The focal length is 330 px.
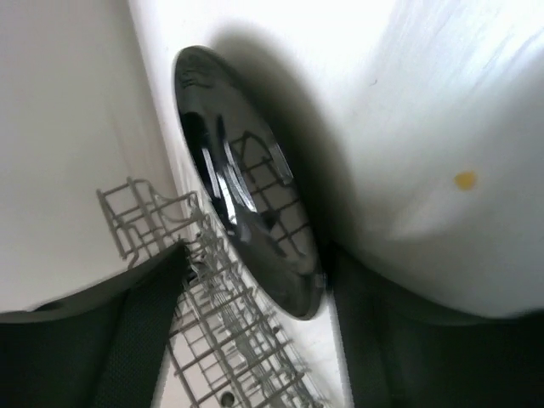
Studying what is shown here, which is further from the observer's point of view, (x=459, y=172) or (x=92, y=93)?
(x=92, y=93)

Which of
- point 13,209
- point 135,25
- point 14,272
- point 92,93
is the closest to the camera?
point 135,25

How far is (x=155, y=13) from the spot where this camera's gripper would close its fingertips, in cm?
18.9

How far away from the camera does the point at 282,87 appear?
13.1 cm

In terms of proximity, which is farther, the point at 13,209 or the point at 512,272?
the point at 13,209

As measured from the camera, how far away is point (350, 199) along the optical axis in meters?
0.124

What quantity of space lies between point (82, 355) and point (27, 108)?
346mm

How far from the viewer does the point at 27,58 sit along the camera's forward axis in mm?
286

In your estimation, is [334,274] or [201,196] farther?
[201,196]

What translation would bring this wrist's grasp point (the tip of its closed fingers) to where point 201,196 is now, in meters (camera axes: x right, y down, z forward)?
(-0.067, -0.029, 0.196)

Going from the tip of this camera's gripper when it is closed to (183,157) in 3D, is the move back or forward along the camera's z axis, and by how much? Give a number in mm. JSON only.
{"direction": "forward", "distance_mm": 208}

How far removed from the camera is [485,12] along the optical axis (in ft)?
0.200

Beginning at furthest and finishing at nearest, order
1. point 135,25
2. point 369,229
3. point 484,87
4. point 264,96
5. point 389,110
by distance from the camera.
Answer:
point 135,25, point 264,96, point 369,229, point 389,110, point 484,87

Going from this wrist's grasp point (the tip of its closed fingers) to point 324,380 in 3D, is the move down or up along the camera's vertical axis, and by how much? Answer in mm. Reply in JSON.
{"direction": "down", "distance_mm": 119}

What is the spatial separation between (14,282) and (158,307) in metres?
0.528

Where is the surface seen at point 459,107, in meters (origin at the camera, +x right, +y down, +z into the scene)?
(0.041, -0.022, 0.073)

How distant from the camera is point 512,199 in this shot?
0.071 m

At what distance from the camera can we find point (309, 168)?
0.139 m

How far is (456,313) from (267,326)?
0.258m

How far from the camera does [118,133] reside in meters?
0.396

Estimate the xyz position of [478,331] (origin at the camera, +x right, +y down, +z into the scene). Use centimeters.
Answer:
(2.6, 1.6, 4.2)

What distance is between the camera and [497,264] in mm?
81

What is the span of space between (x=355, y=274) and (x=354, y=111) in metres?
0.050

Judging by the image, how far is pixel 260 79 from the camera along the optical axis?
14.3 centimetres

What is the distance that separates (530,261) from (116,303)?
95 millimetres

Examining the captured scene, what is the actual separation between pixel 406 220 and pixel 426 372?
0.054 metres

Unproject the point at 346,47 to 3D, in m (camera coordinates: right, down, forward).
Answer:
(0.021, -0.046, 0.094)
